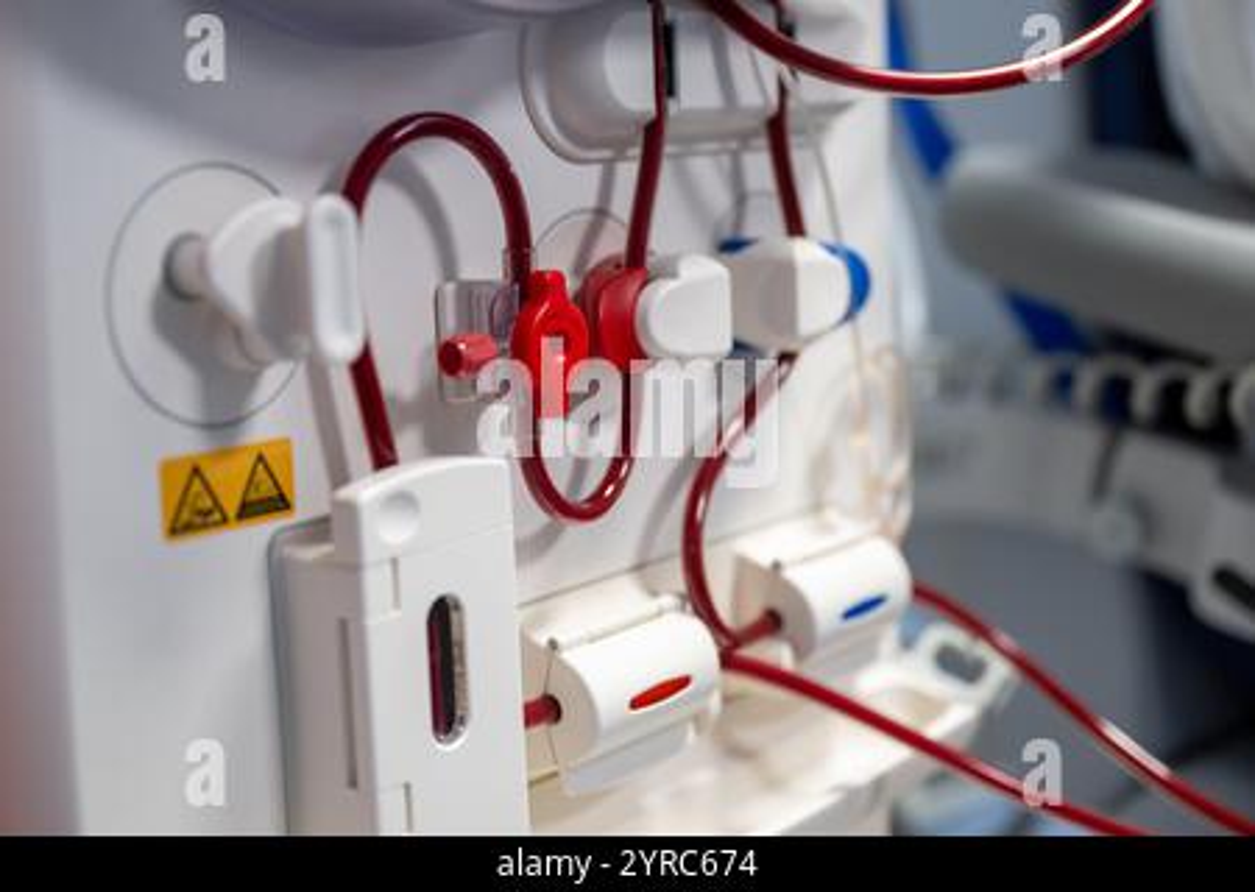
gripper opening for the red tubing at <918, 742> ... 0.6 centimeters
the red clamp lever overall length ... 5.8 centimeters
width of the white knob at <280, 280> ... 6.5 centimeters
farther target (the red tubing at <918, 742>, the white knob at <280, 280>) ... The red tubing
